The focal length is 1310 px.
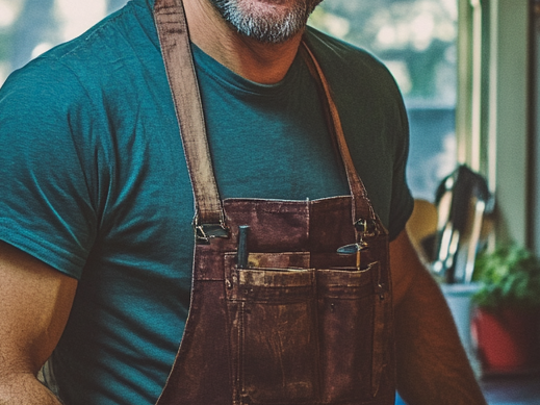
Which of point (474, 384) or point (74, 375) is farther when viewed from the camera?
point (474, 384)

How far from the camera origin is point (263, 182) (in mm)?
1440

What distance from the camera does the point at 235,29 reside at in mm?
1437

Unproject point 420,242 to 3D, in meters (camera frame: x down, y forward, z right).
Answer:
(0.08, 2.80, 0.32)

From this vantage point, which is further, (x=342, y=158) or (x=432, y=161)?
(x=432, y=161)

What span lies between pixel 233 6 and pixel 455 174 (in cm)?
148

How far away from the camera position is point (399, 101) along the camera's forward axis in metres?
1.72

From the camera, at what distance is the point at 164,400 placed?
1373 millimetres

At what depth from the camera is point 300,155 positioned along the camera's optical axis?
4.84 feet

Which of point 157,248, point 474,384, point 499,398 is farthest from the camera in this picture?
point 499,398

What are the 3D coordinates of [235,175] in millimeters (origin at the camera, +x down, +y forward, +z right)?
(-30, 1429, -37)

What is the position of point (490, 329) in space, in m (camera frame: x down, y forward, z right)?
(0.26, 2.66, 0.45)

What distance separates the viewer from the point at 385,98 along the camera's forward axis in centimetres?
170

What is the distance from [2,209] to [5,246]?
0.04 metres

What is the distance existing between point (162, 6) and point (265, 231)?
0.29 metres

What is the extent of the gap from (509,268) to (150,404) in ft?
4.67

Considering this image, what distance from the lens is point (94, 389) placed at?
1.42 metres

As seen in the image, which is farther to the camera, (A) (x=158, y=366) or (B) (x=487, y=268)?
(B) (x=487, y=268)

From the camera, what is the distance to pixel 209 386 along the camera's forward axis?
4.53ft

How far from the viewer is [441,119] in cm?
289

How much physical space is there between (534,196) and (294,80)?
140 centimetres

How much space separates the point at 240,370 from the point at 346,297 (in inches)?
5.7

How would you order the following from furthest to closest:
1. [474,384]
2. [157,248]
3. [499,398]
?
[499,398] → [474,384] → [157,248]
